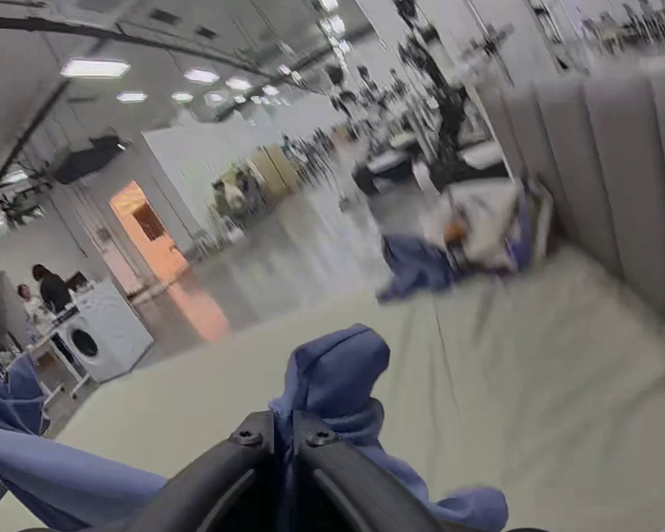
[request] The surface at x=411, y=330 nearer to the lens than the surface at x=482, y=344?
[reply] no
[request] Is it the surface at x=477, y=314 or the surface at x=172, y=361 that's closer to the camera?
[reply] the surface at x=477, y=314
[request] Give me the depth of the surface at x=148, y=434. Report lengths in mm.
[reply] roughly 829 mm
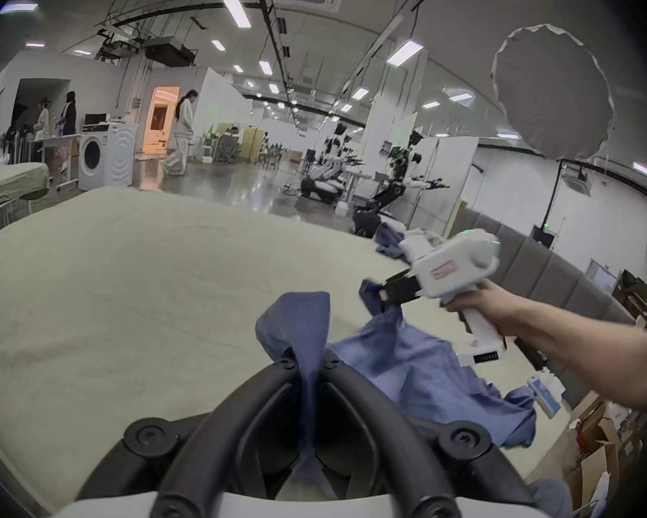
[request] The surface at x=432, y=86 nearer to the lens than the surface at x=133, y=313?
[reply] no
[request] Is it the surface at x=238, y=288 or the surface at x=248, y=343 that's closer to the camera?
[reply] the surface at x=248, y=343
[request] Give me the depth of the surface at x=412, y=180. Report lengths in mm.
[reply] roughly 2403 mm
